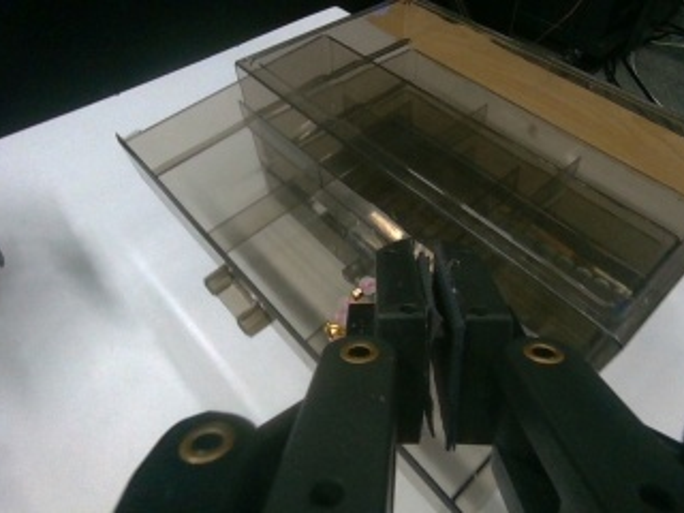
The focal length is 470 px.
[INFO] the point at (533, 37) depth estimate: 1449 millimetres
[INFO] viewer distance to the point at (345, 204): 238 millimetres
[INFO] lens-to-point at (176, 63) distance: 531 millimetres
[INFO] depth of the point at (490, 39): 277 millimetres
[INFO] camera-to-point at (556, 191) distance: 270 millimetres
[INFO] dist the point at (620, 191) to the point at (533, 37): 1452 millimetres
